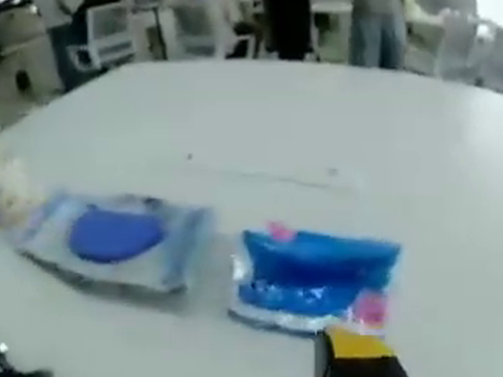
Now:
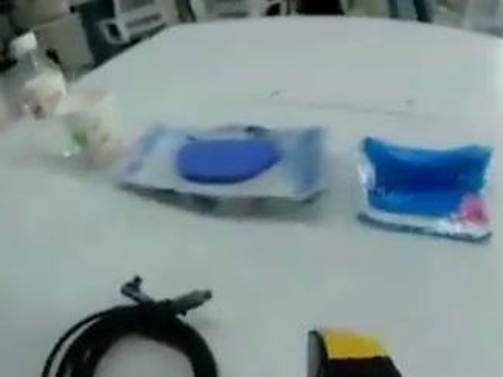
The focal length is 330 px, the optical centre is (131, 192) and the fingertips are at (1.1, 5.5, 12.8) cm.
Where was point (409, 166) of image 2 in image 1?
[295, 261]
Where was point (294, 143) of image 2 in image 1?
[179, 224]
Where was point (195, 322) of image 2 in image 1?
out of view
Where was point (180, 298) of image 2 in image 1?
[31, 373]
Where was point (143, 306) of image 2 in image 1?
[5, 373]
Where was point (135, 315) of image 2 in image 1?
out of view
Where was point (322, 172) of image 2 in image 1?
[191, 264]
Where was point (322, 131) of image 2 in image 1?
[209, 213]
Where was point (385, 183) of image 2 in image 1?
[266, 276]
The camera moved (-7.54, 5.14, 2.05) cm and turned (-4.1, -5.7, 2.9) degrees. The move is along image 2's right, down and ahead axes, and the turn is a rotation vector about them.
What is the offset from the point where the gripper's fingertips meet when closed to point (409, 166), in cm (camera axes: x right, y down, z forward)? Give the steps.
Match in image 1: (295, 261)
Lens distortion: too large to triangulate
Depth by eye ~ 19.3 cm
Right of the camera ~ 22.1 cm
Down from the camera ~ -2.0 cm
From the fingertips = (right, down, depth) - fingertips = (22.1, -2.0, 19.3) - (1.1, 5.5, 12.8) = (21.0, -7.5, 6.5) cm
Between the fingers? no
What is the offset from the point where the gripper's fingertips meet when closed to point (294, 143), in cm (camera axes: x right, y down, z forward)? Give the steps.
Match in image 1: (179, 224)
Lens distortion: too large to triangulate
Depth by eye ~ 28.1 cm
Right of the camera ~ 15.3 cm
Down from the camera ~ -4.6 cm
From the fingertips = (right, down, depth) - fingertips = (15.3, -4.6, 28.1) - (1.1, 5.5, 12.8) = (14.2, -10.1, 15.3) cm
Between the fingers? no
